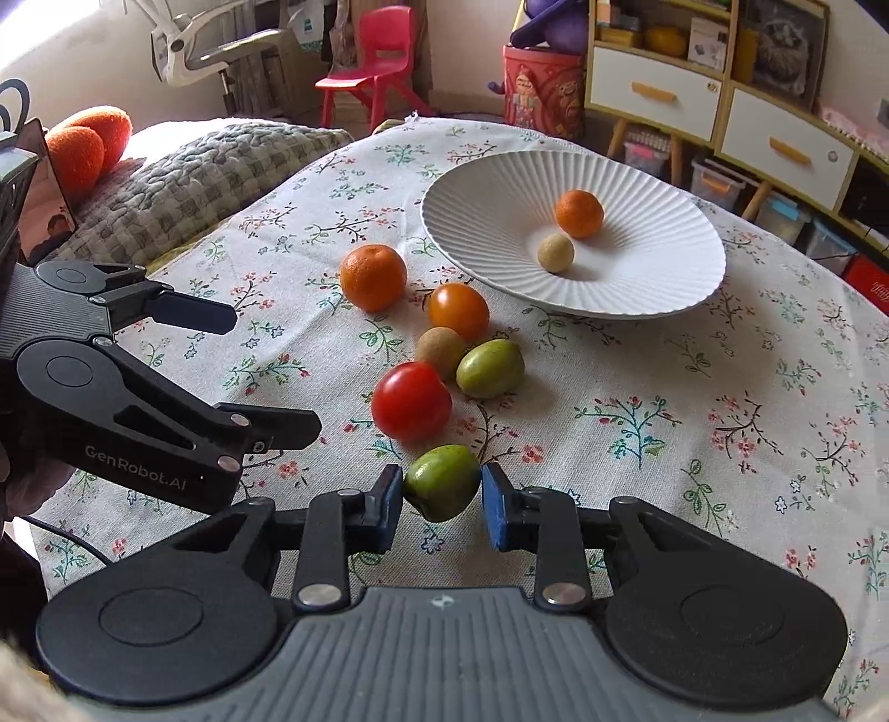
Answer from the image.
Query: Would the robot find the red tomato near column 411, row 400 too wide for its fingers, which open to 20 mm?
(A) No
(B) Yes
Result: (B) Yes
Query: To put the brown fruit near column 440, row 349 at the green fruit near column 442, row 482, which way in the frame must it move? Pick up or down.
(A) down
(B) up
Result: (A) down
Query: For reaching the white plate near column 484, row 184, does the green fruit near column 442, row 482 go up or down in the picture?
(A) up
(B) down
Result: (A) up
Query: What horizontal direction, left or right, takes the pale round fruit near column 554, row 253 to the red tomato near column 411, row 400 in this picture?
(A) right
(B) left
Result: (B) left
Query: Does the white plate near column 484, row 184 need to move down or up in the image so that it reaches the red tomato near column 411, row 400?
(A) down
(B) up
Result: (A) down
